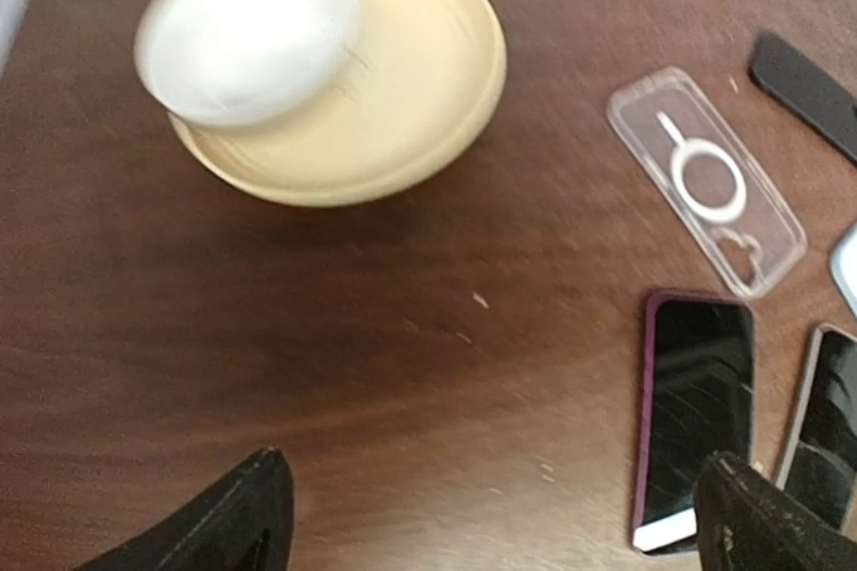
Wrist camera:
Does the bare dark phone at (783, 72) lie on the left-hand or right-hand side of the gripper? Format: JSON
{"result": "right"}
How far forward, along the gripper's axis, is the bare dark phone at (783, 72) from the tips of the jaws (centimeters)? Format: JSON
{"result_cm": 30.8}
